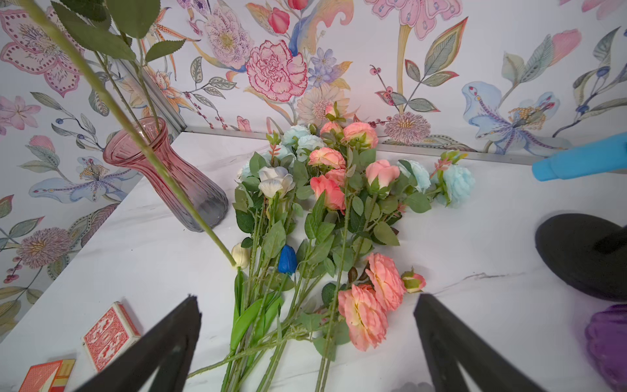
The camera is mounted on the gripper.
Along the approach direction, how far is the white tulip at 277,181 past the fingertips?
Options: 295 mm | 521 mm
295 mm
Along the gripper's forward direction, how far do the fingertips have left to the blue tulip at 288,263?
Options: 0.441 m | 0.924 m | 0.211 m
0.211 m
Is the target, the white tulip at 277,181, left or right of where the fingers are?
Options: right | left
left
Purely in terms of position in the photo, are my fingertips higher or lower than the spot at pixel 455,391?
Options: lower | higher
higher
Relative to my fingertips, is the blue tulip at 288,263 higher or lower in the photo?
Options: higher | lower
higher
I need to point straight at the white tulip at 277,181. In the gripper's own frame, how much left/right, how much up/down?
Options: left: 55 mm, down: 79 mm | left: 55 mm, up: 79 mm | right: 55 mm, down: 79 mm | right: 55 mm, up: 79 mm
left: 55 mm, down: 79 mm
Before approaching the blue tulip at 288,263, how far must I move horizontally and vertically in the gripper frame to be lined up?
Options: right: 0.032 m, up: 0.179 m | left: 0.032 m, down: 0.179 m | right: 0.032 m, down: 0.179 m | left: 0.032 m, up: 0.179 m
left: 0.032 m, down: 0.179 m
